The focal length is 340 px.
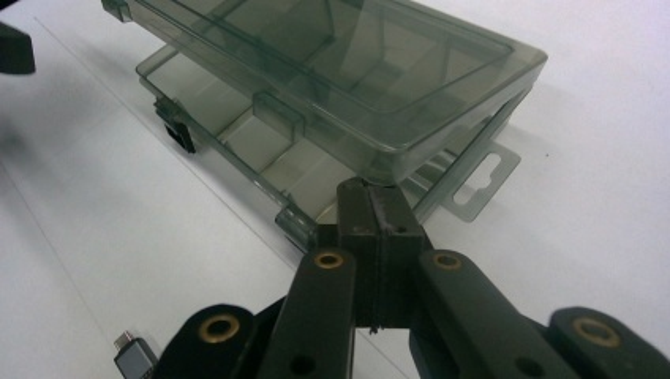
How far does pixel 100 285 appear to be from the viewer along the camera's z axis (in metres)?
0.195

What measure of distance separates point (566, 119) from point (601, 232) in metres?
0.071

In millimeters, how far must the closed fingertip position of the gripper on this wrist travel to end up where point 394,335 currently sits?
80

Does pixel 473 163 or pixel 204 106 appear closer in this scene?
pixel 473 163

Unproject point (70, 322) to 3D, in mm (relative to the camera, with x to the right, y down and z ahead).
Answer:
(-145, 73, 186)

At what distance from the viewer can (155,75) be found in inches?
8.83

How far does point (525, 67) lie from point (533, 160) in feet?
0.176

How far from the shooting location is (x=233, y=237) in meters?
0.196

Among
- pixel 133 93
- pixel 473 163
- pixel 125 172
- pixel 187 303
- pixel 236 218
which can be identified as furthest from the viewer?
pixel 133 93

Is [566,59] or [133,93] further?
[133,93]

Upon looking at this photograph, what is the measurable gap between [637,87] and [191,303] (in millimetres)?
284

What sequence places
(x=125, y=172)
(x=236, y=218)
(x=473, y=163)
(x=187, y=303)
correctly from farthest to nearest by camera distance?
1. (x=125, y=172)
2. (x=236, y=218)
3. (x=187, y=303)
4. (x=473, y=163)

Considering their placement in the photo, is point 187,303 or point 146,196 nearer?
point 187,303

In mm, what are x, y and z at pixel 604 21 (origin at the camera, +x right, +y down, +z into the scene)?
(183, -114, 232)

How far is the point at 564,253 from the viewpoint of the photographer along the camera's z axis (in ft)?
0.541

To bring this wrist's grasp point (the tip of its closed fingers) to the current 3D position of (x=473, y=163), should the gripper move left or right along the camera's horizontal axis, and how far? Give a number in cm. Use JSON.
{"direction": "right", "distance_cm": 5.3}

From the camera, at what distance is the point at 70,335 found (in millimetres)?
183

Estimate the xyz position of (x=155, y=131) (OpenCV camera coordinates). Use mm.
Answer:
(-128, -41, 245)

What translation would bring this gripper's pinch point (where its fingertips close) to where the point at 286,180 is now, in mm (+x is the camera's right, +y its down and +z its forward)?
(-38, -11, 95)

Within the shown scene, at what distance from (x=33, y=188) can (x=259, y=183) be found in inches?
7.44

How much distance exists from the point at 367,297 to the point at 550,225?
0.454 ft

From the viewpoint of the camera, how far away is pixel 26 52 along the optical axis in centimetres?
15.2

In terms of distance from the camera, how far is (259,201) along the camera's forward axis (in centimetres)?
20.4

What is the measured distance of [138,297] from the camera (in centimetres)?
18.7

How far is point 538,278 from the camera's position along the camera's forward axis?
161 millimetres

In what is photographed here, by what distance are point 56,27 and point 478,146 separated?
15.84 inches

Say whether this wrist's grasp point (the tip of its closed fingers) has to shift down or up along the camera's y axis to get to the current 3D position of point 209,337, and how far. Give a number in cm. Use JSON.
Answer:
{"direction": "down", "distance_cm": 1.7}
